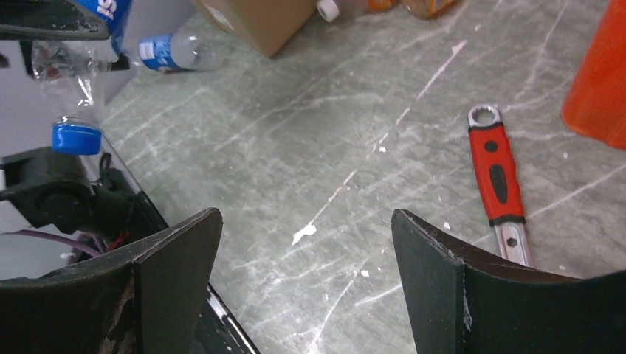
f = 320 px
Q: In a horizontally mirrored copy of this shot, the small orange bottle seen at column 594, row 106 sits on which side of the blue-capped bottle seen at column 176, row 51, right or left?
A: Left.
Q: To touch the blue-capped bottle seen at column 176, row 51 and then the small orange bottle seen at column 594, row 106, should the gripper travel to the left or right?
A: Right.
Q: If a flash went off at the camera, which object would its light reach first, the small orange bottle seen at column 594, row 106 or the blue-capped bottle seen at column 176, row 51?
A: The small orange bottle.
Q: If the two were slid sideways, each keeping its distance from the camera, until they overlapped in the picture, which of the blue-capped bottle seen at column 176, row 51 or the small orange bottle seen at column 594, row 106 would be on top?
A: The small orange bottle.
